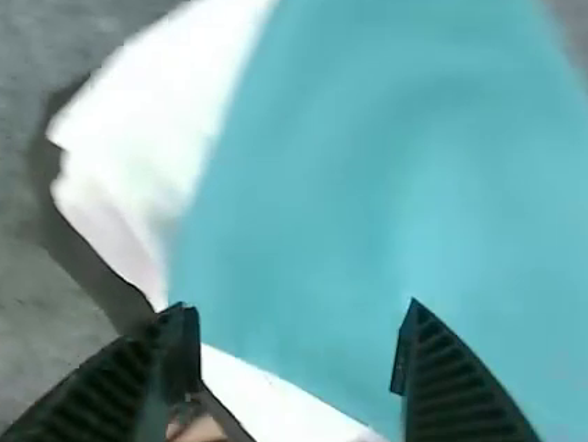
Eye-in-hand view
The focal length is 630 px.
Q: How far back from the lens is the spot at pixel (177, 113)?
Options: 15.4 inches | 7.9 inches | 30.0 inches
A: 7.9 inches
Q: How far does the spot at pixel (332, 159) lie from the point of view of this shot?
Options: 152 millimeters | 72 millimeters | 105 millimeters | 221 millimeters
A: 221 millimeters
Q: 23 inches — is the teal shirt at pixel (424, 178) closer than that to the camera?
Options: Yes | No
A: Yes
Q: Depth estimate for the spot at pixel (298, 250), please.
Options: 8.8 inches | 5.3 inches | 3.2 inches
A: 8.8 inches
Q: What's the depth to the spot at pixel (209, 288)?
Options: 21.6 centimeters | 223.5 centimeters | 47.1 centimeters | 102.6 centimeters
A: 21.6 centimeters
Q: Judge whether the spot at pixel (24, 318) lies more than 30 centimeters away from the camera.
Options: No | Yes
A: No
